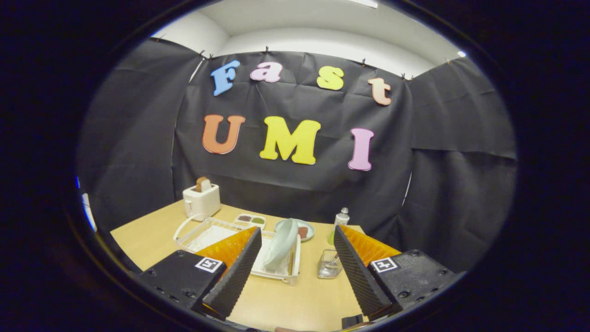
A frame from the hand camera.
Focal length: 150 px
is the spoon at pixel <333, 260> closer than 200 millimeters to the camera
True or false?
False
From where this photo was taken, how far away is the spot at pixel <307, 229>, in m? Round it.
Roughly 0.68 meters from the viewpoint.
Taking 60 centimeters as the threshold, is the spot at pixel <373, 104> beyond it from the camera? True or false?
True
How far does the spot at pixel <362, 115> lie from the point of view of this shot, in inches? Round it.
Around 34 inches.
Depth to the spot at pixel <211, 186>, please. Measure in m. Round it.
The depth is 0.74 meters.
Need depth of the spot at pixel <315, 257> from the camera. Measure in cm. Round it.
Roughly 48 centimeters from the viewpoint.
